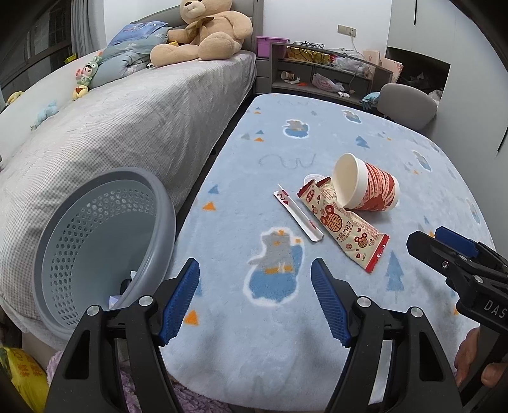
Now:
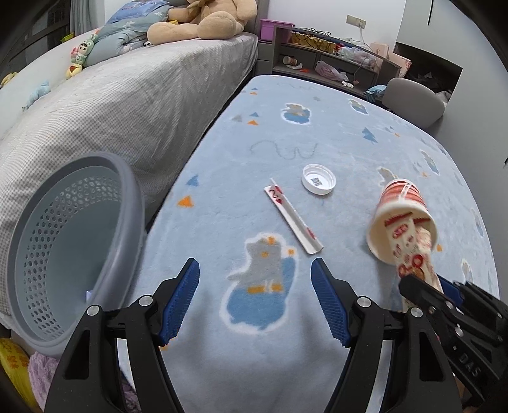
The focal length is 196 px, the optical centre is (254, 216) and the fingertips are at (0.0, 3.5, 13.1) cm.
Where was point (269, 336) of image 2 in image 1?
[284, 307]
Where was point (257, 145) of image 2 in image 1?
[264, 159]
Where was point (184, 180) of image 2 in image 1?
[206, 189]
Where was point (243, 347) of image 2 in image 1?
[264, 317]
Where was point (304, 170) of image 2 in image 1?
[305, 177]
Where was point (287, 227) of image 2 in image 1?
[293, 222]
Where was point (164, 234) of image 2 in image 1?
[194, 232]
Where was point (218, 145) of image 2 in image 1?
[232, 160]
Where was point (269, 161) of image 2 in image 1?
[276, 171]
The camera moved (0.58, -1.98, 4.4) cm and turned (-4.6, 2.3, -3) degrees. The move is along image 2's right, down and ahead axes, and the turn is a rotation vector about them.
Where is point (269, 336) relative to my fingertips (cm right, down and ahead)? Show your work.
In image 1: (284, 307)
Lens distortion: too large to triangulate
Depth ~ 12.9 cm
Right of the camera ~ 1.1 cm
Down from the camera ~ 9.1 cm
Offset = (right, down, depth) - fingertips = (1.1, 9.1, 12.9) - (0.0, 3.5, 13.1) = (1.1, 5.6, -0.2) cm
Between the fingers? no
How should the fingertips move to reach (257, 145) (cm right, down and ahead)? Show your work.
In image 1: (264, 159)
Lens distortion: small
Corrected for the turn = (264, 159) rotated by (4.6, -2.3, 3) degrees = (260, 142)
Shift in x = 260 - 257 = 3 px, too small to triangulate
Depth ~ 24.7 cm
Right of the camera ~ 0.3 cm
Down from the camera ~ -9.4 cm
Offset = (right, down, depth) - fingertips = (0.3, -9.4, 24.7) - (0.0, 3.5, 13.1) = (0.3, -12.9, 11.6) cm
Between the fingers? no
